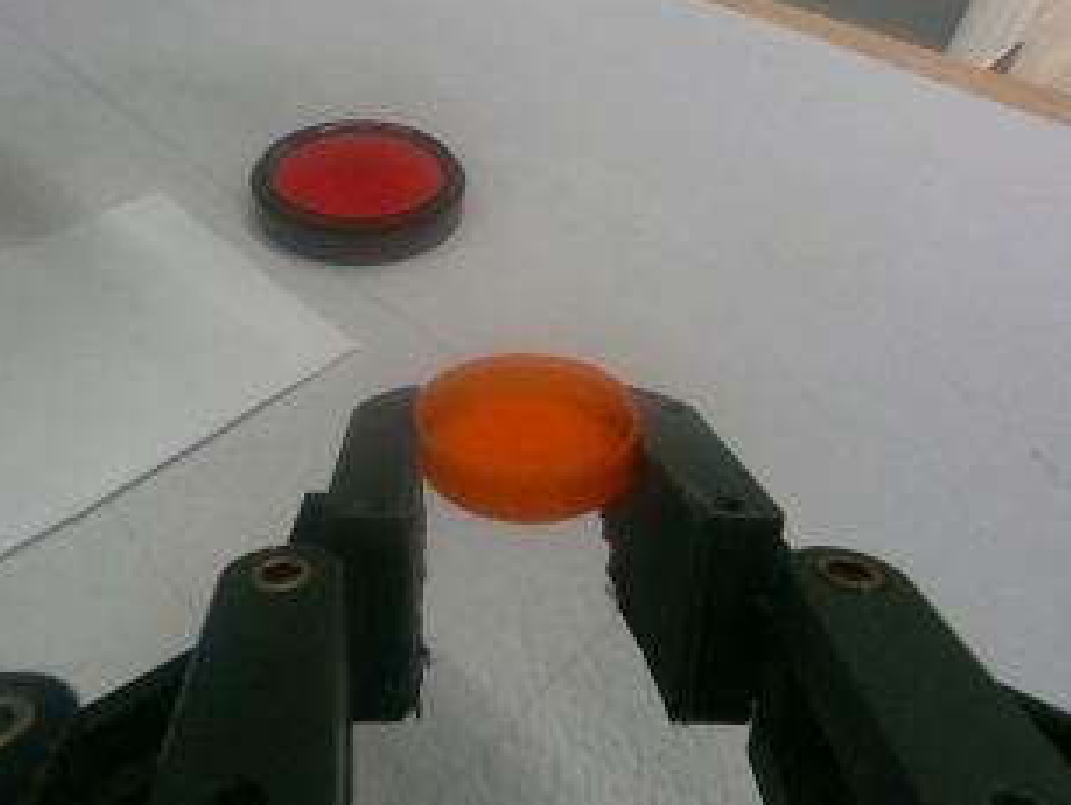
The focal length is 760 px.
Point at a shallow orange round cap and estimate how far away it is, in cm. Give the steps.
Pixel: (526, 418)
Endpoints: (421, 437), (635, 437)
Size in the image = 635 - 421 = 214 px
Physical size: about 2.3 cm
Distance = focal length * physical size / size in the image = 760 * 2.3 / 214 = 8.2 cm
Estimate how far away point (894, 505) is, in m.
0.177
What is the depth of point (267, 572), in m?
0.067
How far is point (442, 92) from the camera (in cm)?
31.5
